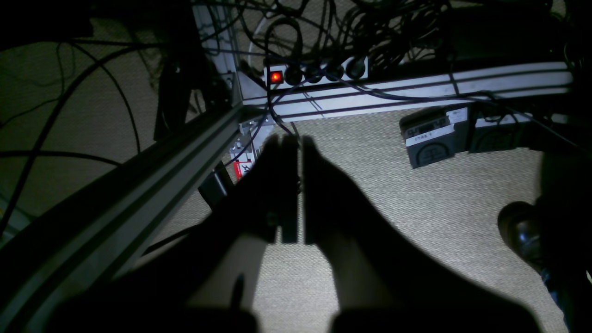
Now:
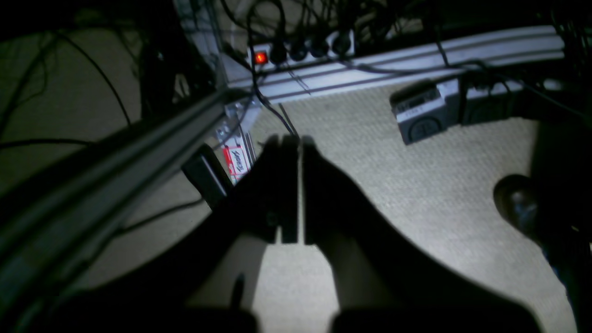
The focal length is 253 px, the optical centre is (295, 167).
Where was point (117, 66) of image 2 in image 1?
[133, 75]
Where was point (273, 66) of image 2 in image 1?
[288, 86]
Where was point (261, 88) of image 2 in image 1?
[275, 106]
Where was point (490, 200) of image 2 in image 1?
[493, 226]
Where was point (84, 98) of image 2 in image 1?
[98, 104]
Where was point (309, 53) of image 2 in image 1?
[324, 76]
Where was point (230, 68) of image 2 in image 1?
[245, 86]
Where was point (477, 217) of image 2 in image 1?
[481, 241]
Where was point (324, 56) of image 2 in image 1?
[338, 80]
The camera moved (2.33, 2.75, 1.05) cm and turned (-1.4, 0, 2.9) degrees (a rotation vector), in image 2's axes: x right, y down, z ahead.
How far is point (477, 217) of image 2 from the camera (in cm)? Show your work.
Match in image 1: (481, 241)
Lens distortion: small
Without the rotation = (481, 241) rotated by (1.4, 0, -2.9) degrees = (483, 225)
Shift in y = 225 - 217 = 8 px, too small to triangulate
Estimated depth ~ 76.6 cm
